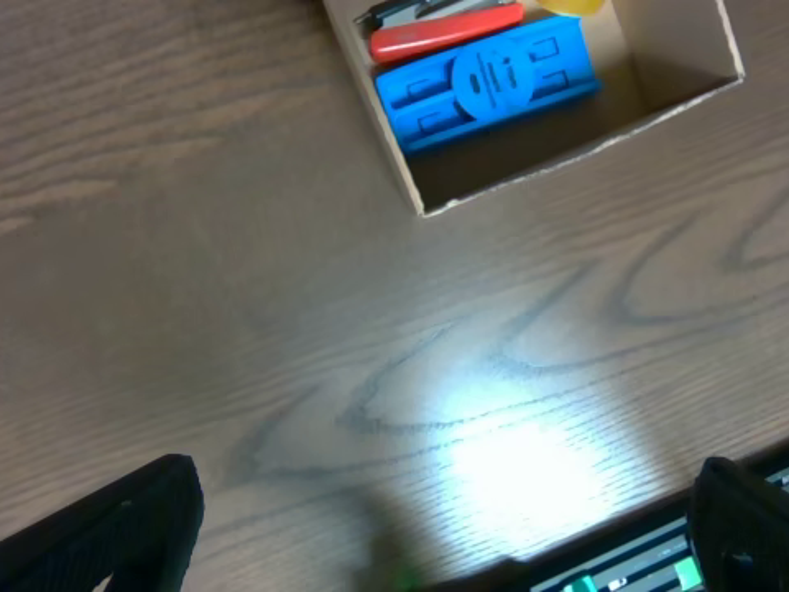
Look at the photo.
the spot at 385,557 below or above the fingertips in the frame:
below
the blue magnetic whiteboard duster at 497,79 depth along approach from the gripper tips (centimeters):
29.6
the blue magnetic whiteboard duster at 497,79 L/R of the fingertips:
right
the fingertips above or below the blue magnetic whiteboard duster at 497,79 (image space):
below
